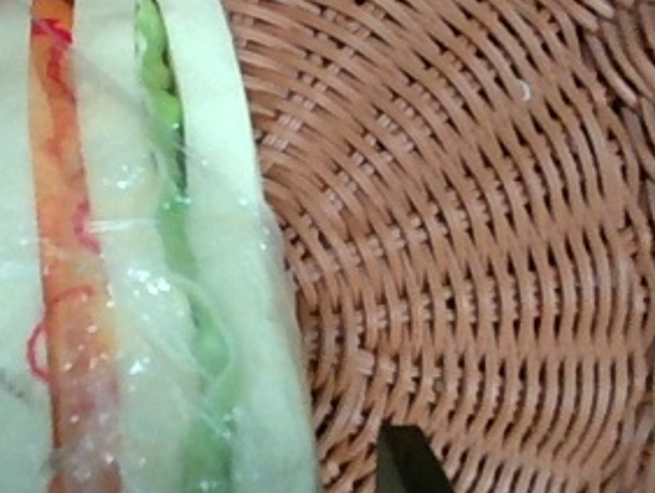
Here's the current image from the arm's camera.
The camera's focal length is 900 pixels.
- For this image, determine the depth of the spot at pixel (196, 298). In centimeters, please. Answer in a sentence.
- The spot at pixel (196, 298) sits 13.7 cm from the camera.
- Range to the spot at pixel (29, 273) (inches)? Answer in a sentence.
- The camera is separated from the spot at pixel (29, 273) by 5.2 in.
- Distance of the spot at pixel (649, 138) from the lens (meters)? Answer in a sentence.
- From the viewpoint of this photo, the spot at pixel (649, 138) is 0.206 m away.
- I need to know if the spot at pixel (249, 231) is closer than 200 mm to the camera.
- yes
